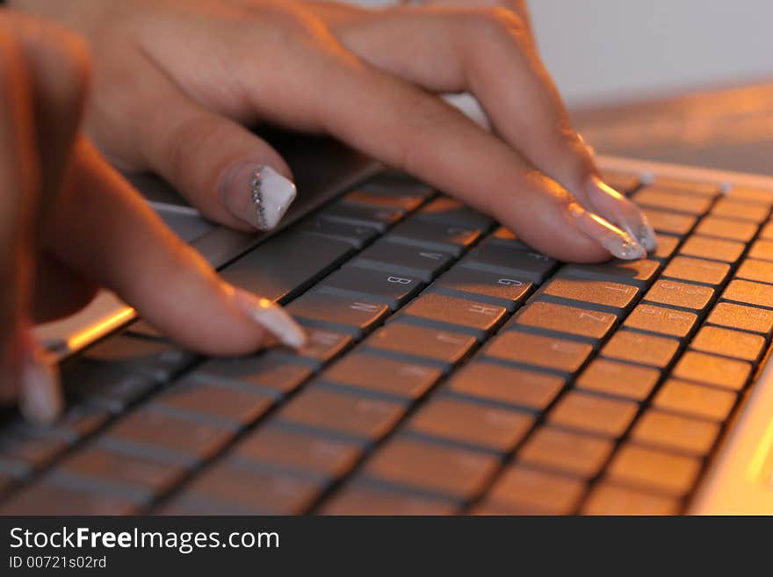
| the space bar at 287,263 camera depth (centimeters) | 24.0 |
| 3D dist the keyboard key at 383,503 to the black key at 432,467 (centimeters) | 0.9 |
